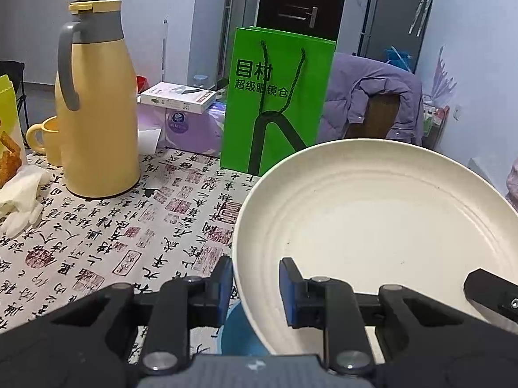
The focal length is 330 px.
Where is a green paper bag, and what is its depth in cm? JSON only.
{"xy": [280, 72], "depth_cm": 55.0}
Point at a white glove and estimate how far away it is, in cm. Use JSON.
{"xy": [17, 201], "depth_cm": 41.8}
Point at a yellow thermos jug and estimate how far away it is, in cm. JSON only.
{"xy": [96, 81], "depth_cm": 42.1}
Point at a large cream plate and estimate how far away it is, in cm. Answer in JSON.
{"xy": [368, 213], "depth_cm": 21.1}
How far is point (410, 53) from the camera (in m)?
2.699
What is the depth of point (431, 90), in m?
2.219
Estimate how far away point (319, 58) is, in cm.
52.7
